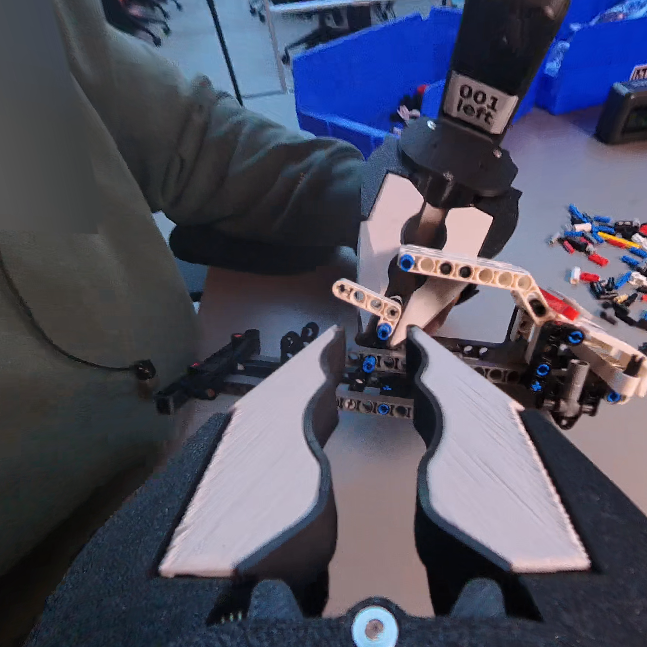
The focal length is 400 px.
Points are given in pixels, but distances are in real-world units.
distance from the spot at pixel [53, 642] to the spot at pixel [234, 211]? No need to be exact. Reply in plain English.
The actual distance between the spot at pixel [53, 642] and the spot at pixel [234, 211] is close to 0.39 meters.
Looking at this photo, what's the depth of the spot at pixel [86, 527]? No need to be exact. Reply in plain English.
In camera coordinates, the spot at pixel [86, 527] has a depth of 0.23 meters.
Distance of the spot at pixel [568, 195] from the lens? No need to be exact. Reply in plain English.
Seen from the camera, the spot at pixel [568, 195] lies at a depth of 0.44 meters.
